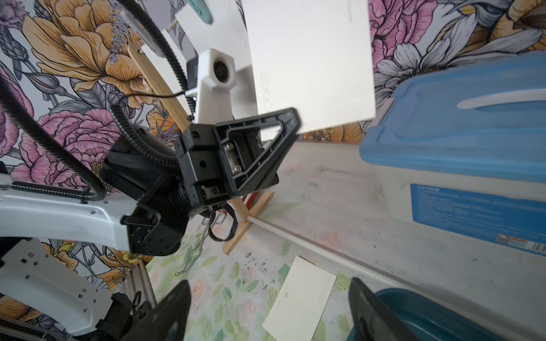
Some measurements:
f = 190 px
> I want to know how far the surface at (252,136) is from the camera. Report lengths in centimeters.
That's 19 cm.
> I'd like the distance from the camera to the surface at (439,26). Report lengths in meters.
It's about 0.37 m away.
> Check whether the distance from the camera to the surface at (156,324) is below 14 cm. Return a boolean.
True
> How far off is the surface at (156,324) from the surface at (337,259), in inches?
I get 14 in.
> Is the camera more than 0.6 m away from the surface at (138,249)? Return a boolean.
False
